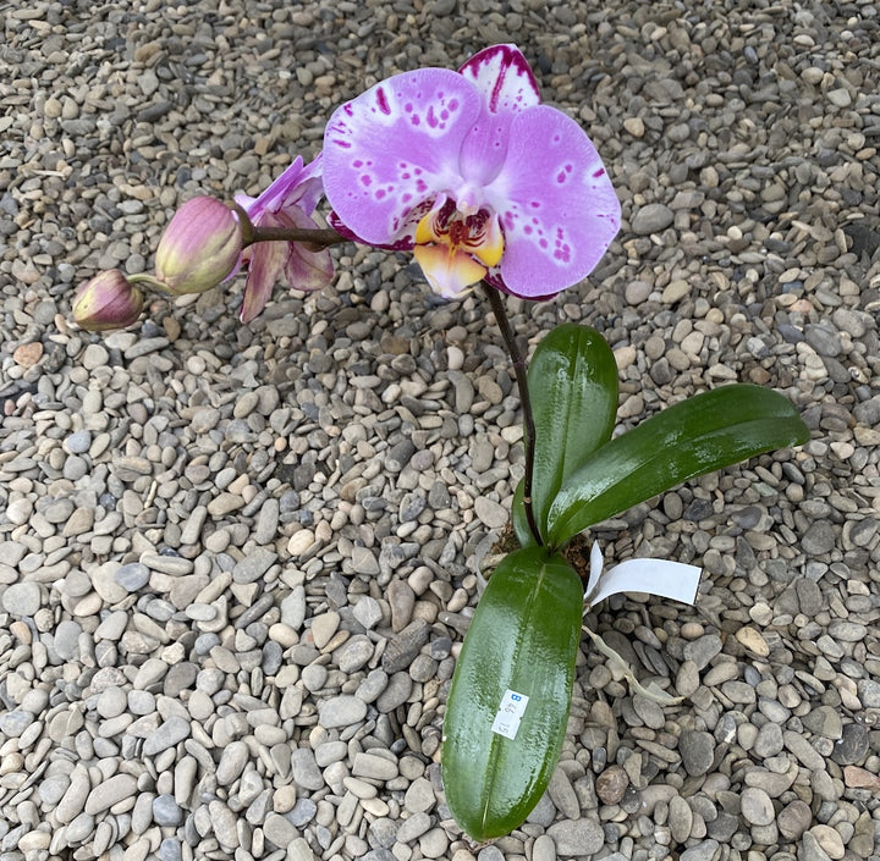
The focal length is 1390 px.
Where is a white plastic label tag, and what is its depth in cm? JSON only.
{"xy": [642, 579], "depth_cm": 65.3}
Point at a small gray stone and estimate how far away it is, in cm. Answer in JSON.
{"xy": [577, 837], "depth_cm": 63.9}
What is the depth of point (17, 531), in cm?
76.4
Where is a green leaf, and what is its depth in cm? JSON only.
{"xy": [523, 667], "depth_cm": 61.3}
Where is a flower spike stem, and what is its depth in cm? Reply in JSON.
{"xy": [522, 396], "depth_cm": 59.9}
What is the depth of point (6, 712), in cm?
69.9
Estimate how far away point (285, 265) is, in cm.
60.3
